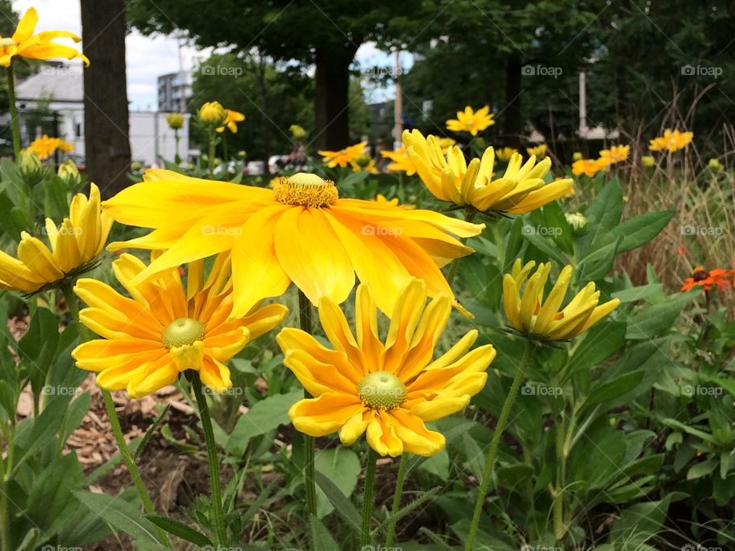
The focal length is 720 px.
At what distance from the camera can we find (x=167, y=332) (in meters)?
0.82

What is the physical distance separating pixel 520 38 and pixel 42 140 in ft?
29.3

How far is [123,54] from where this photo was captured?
196 inches

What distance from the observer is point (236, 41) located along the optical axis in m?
13.0

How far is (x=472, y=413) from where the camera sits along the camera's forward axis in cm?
249

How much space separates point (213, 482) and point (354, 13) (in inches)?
482

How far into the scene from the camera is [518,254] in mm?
1740

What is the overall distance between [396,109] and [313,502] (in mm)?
22269

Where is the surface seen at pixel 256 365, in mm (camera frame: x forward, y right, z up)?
(2429, -377, -306)

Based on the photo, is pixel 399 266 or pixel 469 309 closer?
pixel 399 266

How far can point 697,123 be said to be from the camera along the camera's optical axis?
11.1m

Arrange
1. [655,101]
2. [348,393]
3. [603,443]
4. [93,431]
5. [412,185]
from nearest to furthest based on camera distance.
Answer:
1. [348,393]
2. [603,443]
3. [93,431]
4. [412,185]
5. [655,101]

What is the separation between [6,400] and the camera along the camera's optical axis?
5.06ft

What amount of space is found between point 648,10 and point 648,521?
13079 millimetres

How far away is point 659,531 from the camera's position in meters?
1.86

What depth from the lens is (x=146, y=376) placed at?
773mm

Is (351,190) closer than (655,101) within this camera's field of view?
Yes

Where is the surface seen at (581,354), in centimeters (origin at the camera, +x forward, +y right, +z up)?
(156, 46, -17)

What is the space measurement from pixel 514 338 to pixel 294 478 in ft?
2.03

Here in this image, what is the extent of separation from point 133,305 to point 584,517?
1.63m

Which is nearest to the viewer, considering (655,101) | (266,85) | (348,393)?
(348,393)

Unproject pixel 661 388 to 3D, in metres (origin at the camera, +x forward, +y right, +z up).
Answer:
(1.99, 0.82, -0.31)

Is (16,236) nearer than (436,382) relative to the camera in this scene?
No
